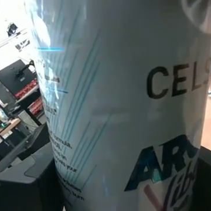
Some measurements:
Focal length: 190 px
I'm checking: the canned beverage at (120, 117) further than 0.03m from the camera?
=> yes
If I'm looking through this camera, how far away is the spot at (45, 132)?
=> 2.46m
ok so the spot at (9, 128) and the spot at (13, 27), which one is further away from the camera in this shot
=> the spot at (13, 27)
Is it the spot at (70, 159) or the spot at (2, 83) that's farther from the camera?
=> the spot at (2, 83)
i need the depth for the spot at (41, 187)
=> 0.06m
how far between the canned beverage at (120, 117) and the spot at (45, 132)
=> 2.56m
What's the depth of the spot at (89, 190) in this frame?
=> 0.06m
